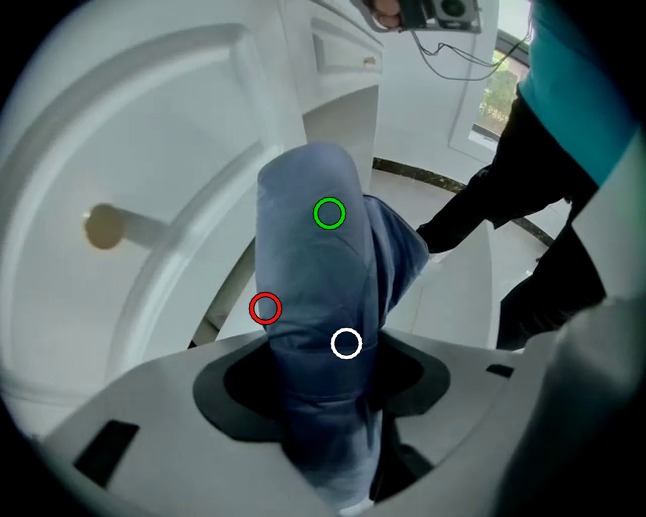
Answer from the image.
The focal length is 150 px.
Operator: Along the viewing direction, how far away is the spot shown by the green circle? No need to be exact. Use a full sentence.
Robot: The depth of the spot shown by the green circle is 84 millimetres.
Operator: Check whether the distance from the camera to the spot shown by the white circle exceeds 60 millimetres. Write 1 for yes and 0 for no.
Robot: 1
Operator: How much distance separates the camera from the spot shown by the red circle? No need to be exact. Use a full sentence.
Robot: The range from the camera to the spot shown by the red circle is 88 millimetres.
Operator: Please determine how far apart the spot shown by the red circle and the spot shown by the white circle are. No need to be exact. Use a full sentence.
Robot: The Euclidean distance from the spot shown by the red circle to the spot shown by the white circle measures 52 millimetres.
